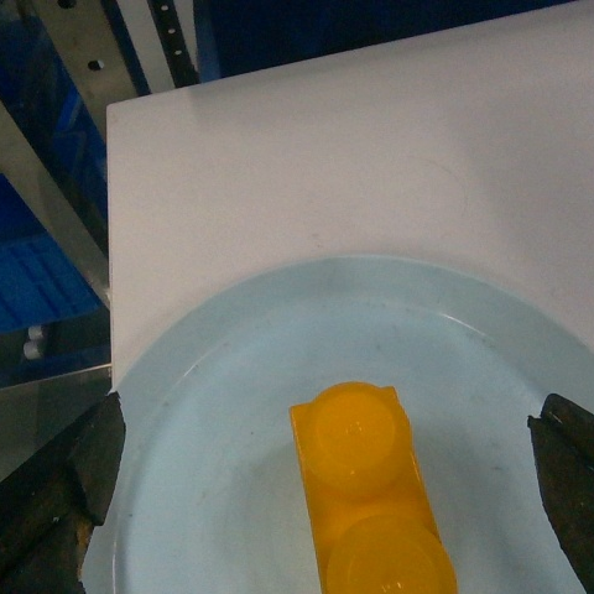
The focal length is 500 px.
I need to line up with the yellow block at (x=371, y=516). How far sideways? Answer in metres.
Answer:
right 0.012 metres
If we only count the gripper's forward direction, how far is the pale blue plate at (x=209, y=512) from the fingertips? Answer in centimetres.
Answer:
3.3 centimetres
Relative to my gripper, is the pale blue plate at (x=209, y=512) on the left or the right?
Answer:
left
